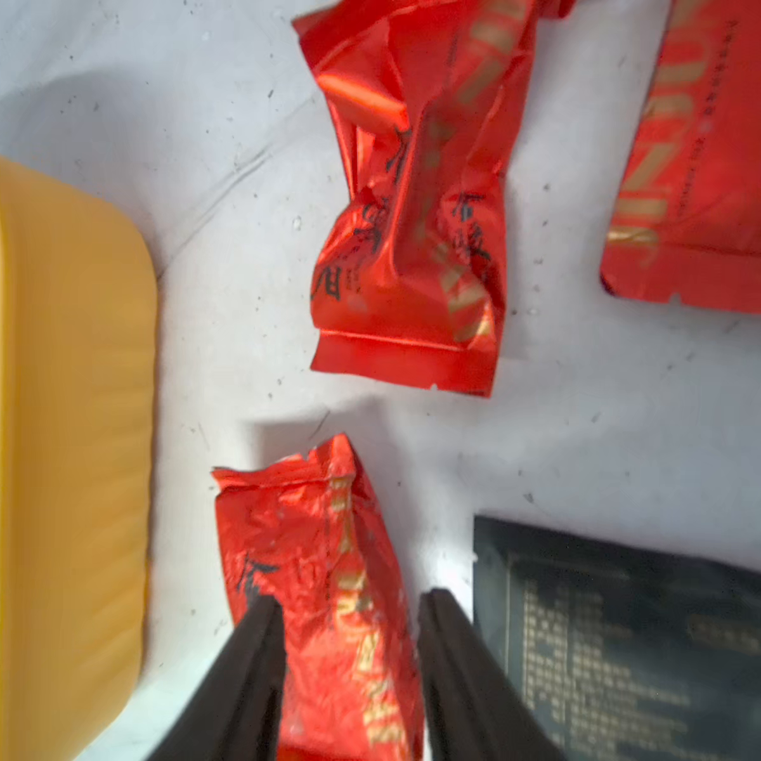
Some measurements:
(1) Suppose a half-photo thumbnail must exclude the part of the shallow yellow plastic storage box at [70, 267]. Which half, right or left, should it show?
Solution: Right
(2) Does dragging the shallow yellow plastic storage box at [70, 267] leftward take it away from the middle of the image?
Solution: Yes
